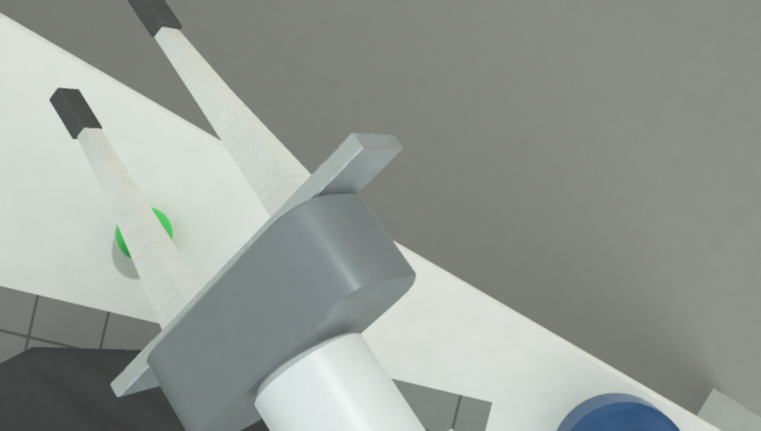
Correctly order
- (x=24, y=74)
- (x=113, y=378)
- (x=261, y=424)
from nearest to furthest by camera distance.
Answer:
(x=261, y=424), (x=113, y=378), (x=24, y=74)

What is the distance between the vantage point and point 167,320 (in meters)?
0.32

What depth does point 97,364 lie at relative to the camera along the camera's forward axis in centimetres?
62.6

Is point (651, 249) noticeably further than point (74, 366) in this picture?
Yes

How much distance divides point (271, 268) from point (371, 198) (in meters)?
1.11

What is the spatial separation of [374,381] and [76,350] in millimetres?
444

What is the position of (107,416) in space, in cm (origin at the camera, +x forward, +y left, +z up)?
(49.8, 14.5, -10.7)

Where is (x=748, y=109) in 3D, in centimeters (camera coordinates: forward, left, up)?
(138.4, -54.4, 15.6)

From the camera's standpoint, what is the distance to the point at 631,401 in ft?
2.13

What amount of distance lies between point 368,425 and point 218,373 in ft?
0.17

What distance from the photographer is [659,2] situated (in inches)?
54.18

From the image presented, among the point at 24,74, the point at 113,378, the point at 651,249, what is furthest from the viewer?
the point at 651,249

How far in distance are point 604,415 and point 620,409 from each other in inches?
0.47

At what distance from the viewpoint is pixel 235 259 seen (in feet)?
0.97

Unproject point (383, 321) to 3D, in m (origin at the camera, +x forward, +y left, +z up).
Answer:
(0.677, -0.002, -0.077)

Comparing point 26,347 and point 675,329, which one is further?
point 675,329

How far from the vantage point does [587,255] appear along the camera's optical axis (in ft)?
4.57

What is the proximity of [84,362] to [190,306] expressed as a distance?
35.7 cm

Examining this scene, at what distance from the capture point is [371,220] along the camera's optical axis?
0.949ft

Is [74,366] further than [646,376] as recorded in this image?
No

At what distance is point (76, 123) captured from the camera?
1.119 ft

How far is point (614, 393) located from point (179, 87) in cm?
90.3

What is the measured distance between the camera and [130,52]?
1378mm
